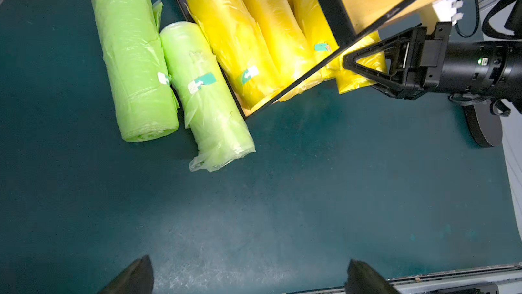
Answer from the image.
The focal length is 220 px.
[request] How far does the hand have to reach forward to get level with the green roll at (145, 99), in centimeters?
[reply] 12.3 centimeters
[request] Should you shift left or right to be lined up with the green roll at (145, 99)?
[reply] Left
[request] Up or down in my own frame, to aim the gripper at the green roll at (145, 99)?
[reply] Up
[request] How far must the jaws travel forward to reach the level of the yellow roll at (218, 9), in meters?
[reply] 0.191 meters
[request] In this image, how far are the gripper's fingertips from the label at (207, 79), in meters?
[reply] 0.169 meters
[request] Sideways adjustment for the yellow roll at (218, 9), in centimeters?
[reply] Left: 3.2 centimeters
